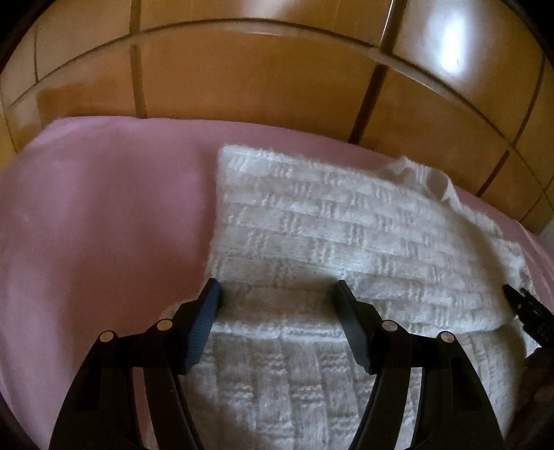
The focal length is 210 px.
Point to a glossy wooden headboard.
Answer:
(262, 72)

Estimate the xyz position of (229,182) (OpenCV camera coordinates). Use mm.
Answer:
(-36, -37, 157)

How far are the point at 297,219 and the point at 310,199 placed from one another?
2.1cm

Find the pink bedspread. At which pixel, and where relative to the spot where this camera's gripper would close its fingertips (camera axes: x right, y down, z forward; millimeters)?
(104, 214), offset (-159, -50, 19)

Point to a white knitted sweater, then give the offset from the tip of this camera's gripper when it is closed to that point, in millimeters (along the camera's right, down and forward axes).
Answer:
(332, 227), offset (39, -37, 17)

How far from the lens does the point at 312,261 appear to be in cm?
13.4

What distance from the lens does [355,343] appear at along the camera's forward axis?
80 mm

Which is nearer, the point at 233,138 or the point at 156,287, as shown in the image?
the point at 156,287

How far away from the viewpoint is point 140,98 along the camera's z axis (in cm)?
26.7

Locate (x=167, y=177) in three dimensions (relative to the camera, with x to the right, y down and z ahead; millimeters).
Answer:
(-110, -53, 190)

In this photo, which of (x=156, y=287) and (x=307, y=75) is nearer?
(x=156, y=287)

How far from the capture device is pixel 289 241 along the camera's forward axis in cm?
13.8

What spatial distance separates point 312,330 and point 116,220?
178 millimetres

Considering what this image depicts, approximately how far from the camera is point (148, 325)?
0.107 metres

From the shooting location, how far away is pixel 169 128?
0.839 ft

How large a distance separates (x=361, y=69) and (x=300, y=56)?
0.090 metres

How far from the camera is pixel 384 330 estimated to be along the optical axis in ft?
0.230

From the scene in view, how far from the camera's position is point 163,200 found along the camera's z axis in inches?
6.77

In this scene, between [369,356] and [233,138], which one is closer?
[369,356]

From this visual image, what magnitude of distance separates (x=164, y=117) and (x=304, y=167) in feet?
0.900
